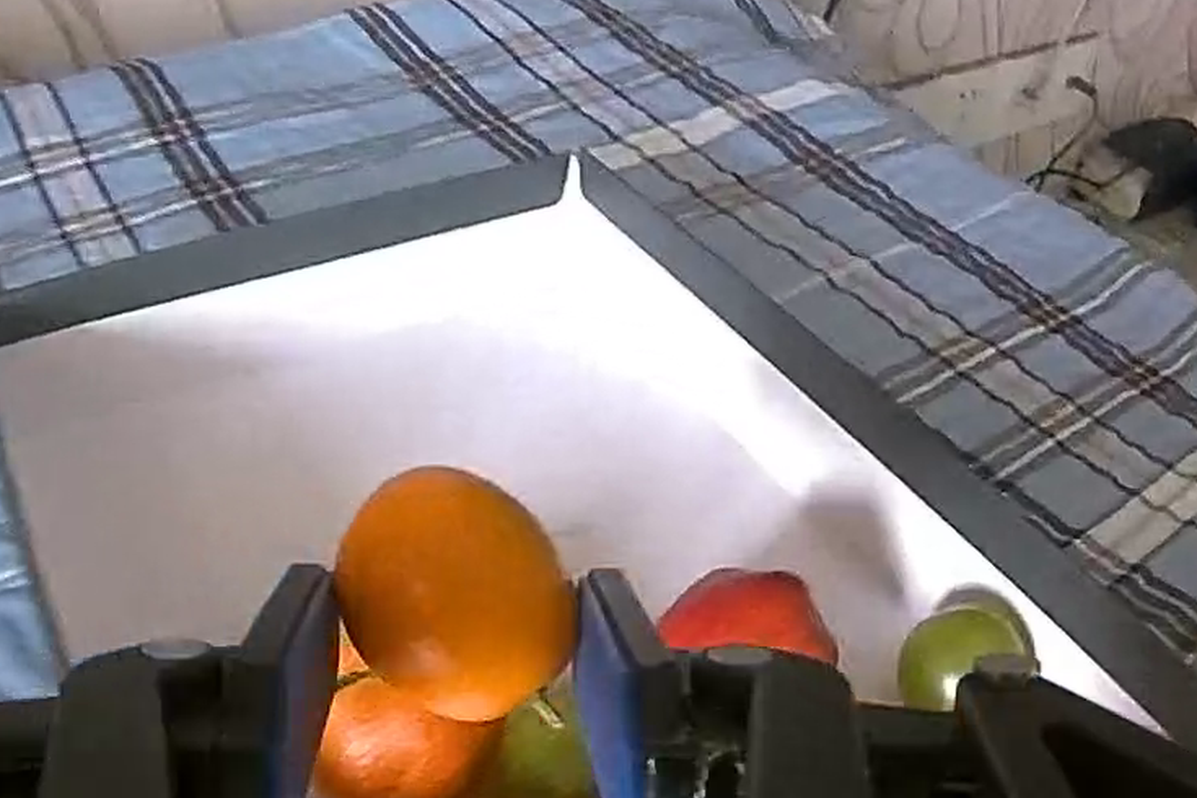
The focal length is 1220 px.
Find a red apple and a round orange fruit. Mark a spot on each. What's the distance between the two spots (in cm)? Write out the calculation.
Red apple: pixel (727, 603), depth ≈ 21.5 cm
Round orange fruit: pixel (393, 758), depth ≈ 19.6 cm
Gap across the image ≈ 6.4 cm
Depth gap = 21.5 − 19.6 = 1.9 cm
Total distance = √(gap across the image² + depth gap²) = √(6.4² + 1.9²) = 6.7 cm
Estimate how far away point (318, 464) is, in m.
0.29
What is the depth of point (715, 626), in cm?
21.1
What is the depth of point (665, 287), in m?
0.31
